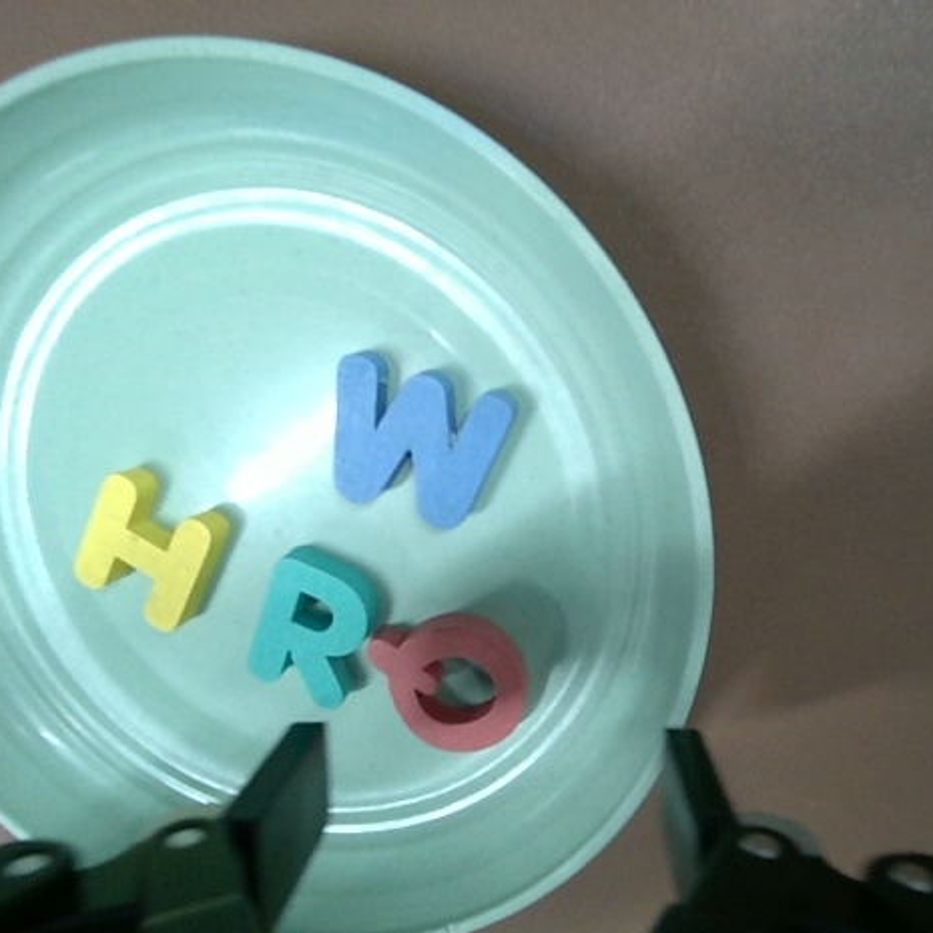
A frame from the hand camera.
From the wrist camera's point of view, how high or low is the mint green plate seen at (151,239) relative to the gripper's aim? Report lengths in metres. up: 0.117 m
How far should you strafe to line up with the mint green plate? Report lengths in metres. left: 0.077 m
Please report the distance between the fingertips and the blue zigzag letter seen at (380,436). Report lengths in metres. 0.078 m
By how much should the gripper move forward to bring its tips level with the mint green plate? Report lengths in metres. 0.017 m
